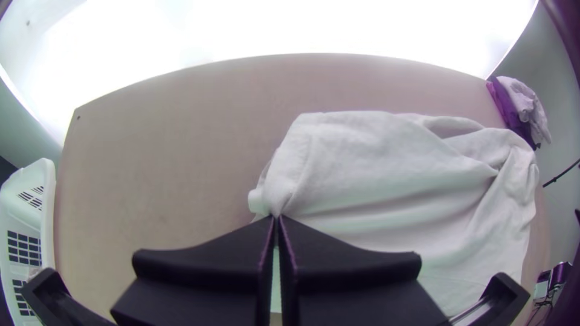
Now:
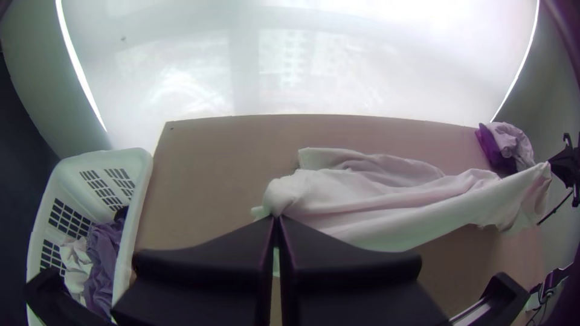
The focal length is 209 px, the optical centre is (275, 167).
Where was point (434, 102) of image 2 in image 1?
[431, 46]
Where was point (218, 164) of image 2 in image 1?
[123, 166]
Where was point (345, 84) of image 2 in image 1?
[320, 19]
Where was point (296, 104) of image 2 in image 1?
[255, 49]
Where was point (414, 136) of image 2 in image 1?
[426, 87]
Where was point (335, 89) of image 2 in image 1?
[307, 25]
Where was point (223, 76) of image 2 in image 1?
[151, 28]
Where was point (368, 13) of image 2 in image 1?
out of view
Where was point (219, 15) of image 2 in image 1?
out of view
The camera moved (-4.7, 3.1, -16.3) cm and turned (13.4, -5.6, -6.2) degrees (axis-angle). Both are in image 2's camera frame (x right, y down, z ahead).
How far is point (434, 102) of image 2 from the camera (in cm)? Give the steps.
Same point in image 1: (431, 46)
Lens distortion: too large to triangulate
Depth by eye ≈ 66.3 cm
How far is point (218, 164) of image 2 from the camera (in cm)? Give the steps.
Same point in image 1: (123, 166)
Lens distortion: too large to triangulate
Depth by eye ≈ 35.8 cm
